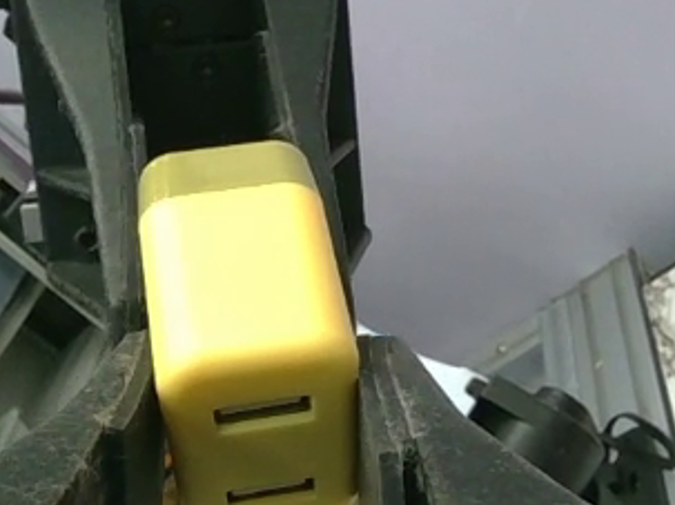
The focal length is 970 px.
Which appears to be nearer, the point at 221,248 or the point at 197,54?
the point at 221,248

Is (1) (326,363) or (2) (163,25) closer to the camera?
(1) (326,363)

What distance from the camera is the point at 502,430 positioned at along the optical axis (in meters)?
0.51

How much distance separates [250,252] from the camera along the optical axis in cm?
13.0

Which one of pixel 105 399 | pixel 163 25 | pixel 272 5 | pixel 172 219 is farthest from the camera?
pixel 163 25

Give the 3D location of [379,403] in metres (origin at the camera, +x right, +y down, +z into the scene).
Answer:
(0.005, 0.018, 0.113)

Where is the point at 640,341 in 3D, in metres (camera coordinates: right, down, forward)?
(0.218, 0.064, 0.702)

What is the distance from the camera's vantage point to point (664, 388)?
0.65 m

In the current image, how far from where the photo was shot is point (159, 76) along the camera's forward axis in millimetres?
219

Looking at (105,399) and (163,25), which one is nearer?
(105,399)

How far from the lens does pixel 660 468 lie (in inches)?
23.33

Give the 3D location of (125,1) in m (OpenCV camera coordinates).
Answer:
(-0.048, -0.057, 0.215)

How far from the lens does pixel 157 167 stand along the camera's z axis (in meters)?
0.14

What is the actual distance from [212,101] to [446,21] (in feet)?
1.68

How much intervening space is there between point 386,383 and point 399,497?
2.8 cm

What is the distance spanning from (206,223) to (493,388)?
0.40 m

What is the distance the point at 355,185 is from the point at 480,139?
1.793 ft

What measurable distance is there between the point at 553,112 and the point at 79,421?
26.26 inches

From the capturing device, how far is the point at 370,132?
0.76 meters

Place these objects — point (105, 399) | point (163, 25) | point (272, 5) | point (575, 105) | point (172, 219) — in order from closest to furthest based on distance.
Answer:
point (105, 399), point (172, 219), point (272, 5), point (163, 25), point (575, 105)

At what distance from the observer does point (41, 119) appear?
0.21 meters

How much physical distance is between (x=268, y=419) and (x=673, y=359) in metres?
0.59

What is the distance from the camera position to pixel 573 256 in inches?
31.38
